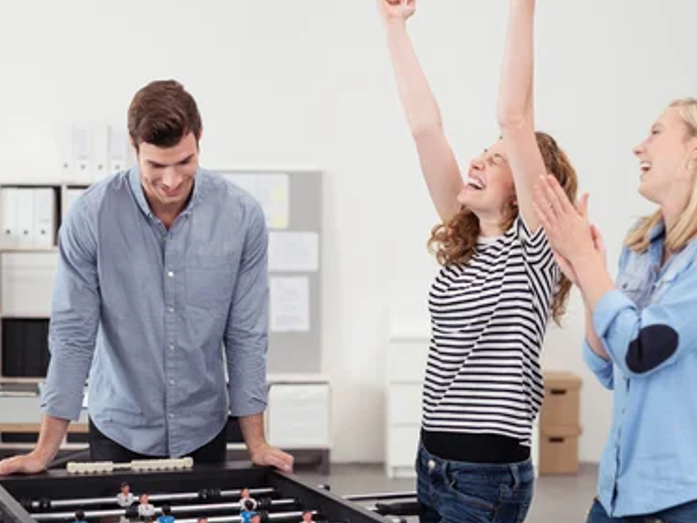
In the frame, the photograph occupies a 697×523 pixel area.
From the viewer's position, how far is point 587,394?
7334 millimetres

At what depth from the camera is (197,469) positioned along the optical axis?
2.81 m

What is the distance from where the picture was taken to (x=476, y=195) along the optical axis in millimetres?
2766

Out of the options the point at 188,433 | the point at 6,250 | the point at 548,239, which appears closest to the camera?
the point at 548,239

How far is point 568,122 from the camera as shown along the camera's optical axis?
24.0 feet

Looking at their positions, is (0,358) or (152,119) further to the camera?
(0,358)

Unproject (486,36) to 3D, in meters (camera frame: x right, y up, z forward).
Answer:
(0.82, 1.34, 7.26)

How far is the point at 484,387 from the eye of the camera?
263cm

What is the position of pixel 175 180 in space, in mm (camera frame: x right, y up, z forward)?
(-405, 188, 2831)

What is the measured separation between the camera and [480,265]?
8.95 feet

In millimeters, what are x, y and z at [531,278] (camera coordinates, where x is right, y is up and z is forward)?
(398, -37, 2677)

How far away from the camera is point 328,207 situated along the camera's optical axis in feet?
23.6

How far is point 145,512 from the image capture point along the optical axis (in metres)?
2.53

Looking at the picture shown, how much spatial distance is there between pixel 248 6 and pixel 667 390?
5.31m

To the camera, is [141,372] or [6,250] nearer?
[141,372]

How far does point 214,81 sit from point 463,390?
4764 millimetres

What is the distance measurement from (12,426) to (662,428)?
3.10 m

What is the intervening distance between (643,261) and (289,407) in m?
4.45

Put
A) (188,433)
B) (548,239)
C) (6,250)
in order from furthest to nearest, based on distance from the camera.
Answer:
(6,250) > (188,433) > (548,239)

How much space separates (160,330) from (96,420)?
31 centimetres

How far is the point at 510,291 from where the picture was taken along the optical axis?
266cm

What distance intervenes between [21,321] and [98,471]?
4.23 meters

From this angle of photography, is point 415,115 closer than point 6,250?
Yes
